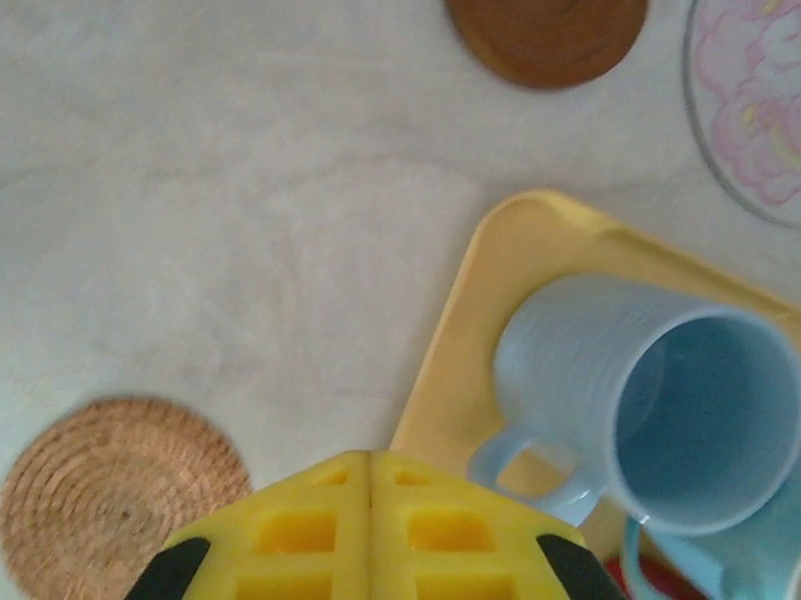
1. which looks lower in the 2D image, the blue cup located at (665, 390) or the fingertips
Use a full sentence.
In the 2D image, the fingertips appear lower than the blue cup located at (665, 390).
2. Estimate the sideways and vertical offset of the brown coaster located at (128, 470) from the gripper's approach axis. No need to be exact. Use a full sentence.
The alignment correction needed for the brown coaster located at (128, 470) in the gripper's own frame is 107 millimeters left and 106 millimeters down.
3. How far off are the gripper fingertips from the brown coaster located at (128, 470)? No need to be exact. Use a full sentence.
Measured from the fingertips, the brown coaster located at (128, 470) is 183 millimeters away.
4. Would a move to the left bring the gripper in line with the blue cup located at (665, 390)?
No.
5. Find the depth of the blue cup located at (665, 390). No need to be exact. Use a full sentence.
In this image, the depth of the blue cup located at (665, 390) is roughly 274 millimeters.
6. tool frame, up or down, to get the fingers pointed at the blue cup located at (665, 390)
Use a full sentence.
In gripper coordinates, the vertical direction toward the blue cup located at (665, 390) is down.
